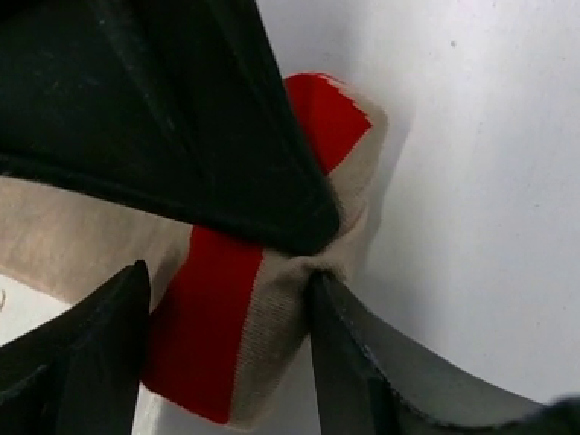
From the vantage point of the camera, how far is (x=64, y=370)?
8.2 centimetres

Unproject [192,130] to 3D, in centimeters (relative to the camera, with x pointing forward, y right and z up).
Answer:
(11.6, -1.9, 1.7)

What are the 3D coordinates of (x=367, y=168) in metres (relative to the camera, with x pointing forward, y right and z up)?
(0.147, 0.019, 0.012)

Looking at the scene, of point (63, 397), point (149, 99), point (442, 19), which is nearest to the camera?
point (63, 397)

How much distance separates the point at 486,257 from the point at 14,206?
0.436ft

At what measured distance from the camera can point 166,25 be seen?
0.11 meters

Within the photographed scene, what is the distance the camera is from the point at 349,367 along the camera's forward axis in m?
0.09

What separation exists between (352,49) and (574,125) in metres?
0.07

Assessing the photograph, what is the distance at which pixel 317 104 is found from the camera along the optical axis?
0.14m

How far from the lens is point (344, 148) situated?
0.463 feet

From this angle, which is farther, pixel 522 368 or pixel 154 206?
pixel 522 368

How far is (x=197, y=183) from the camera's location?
119 millimetres

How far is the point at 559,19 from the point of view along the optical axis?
0.564ft

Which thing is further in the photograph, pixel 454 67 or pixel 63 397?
pixel 454 67

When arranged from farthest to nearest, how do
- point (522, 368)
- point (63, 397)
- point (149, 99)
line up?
point (522, 368) > point (149, 99) > point (63, 397)

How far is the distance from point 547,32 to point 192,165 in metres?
0.12

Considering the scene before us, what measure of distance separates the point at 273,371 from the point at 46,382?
0.233 feet

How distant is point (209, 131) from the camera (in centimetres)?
11.8

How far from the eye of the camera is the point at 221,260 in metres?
0.14

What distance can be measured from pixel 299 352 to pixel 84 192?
77 mm

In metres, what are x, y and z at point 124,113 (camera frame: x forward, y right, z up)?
(0.109, -0.031, 0.019)

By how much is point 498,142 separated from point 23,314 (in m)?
0.14

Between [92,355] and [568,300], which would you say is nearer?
[92,355]
